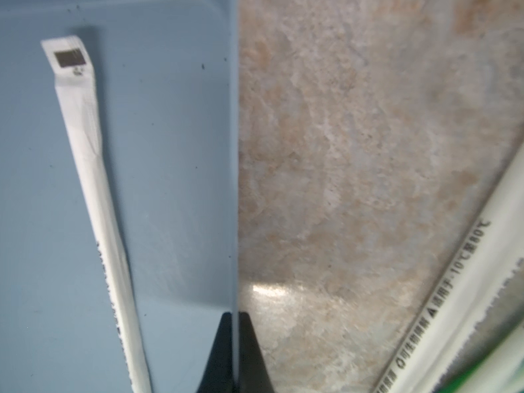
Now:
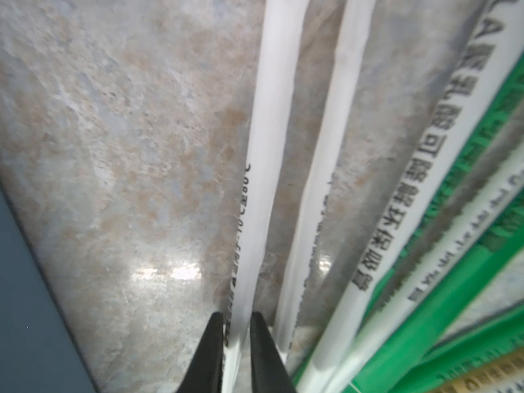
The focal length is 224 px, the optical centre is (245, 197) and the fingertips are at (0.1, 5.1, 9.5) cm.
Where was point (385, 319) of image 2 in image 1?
out of view
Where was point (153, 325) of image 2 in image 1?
[316, 333]
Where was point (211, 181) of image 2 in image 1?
[425, 223]
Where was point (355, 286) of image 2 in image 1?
out of view
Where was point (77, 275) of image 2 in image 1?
[263, 274]
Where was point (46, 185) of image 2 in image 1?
[272, 193]
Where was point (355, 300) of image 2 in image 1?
out of view
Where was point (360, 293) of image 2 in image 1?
out of view
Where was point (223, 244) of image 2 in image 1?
[414, 277]
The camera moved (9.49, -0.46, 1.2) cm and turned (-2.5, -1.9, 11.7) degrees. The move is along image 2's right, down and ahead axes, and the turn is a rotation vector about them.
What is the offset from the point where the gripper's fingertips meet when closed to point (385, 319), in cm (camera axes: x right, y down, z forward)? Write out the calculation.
In image 1: out of view, so can't triangulate
Depth ≈ 8.5 cm
Right of the camera ≈ 5.3 cm
Down from the camera ≈ 4.3 cm
Offset = (right, down, depth) − fingertips = (5.3, 4.3, 8.5) − (0.1, 5.1, 9.5) = (5.2, -0.8, -1.0) cm
Between the fingers? no
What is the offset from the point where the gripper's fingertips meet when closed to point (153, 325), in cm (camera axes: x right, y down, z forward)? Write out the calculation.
In image 1: (316, 333)
Lens distortion: small
Corrected for the turn = (316, 333) rotated by (2.5, 1.9, -11.7) degrees = (347, 304)
Parallax in x = 347 − 153 = 194 px
Pixels from centre = 347 − 245 = 102 px
Depth = (focal length × move right − pixels from centre × move ahead) ÷ parallax = (224 × 9.49 − 102 × 1.2) ÷ 194 = (2125.76 − 122.4) ÷ 194 = 2003.36 ÷ 194 = 10.3 cm
Right of the camera ≈ -4.3 cm
Down from the camera ≈ 5.4 cm
Offset = (right, down, depth) − fingertips = (-4.3, 5.4, 10.3) − (0.1, 5.1, 9.5) = (-4.4, 0.3, 0.8) cm
Between the fingers? maybe
